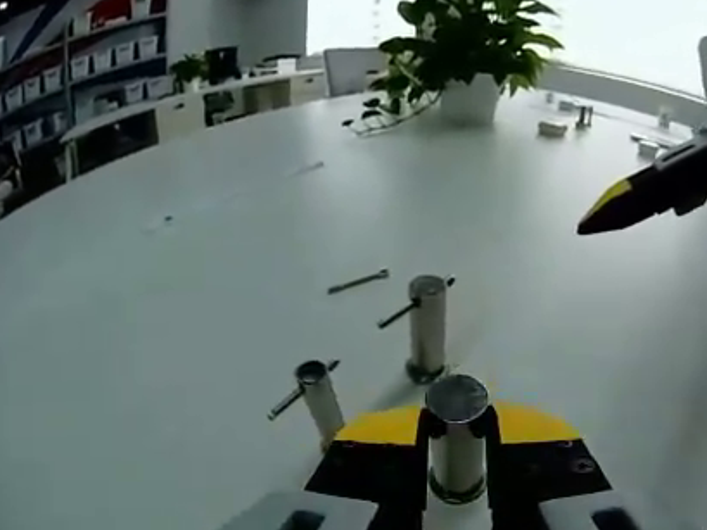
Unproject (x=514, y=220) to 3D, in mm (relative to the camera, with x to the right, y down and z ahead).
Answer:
(172, -49, 365)

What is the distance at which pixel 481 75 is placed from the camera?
657 mm

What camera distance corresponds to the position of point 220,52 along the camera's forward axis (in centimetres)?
315.8

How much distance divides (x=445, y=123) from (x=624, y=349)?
2.323ft

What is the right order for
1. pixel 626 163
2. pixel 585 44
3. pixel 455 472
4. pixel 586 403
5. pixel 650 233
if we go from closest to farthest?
pixel 455 472 → pixel 586 403 → pixel 650 233 → pixel 626 163 → pixel 585 44

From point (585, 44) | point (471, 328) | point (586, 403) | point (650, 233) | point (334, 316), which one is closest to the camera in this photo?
point (586, 403)

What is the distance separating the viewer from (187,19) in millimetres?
3983

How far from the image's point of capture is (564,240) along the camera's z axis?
323mm

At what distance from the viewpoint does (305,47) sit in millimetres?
3792

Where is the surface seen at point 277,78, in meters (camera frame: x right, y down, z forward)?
(-0.783, -1.656, 3.005)

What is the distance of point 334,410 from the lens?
0.497ft

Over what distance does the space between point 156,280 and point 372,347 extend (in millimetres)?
228

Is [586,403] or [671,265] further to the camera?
[671,265]

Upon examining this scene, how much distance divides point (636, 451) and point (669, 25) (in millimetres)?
2426

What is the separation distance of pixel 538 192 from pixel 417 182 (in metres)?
0.163

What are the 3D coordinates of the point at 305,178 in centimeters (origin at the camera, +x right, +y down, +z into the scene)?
(-7.2, -12.1, 51.1)

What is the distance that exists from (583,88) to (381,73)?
4.322 ft

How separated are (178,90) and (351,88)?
231.6 centimetres

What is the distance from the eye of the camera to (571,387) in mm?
183

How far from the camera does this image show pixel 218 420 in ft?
0.638

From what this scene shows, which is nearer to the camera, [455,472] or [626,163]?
[455,472]

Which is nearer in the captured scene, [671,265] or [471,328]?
[471,328]

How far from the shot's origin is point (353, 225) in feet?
1.245
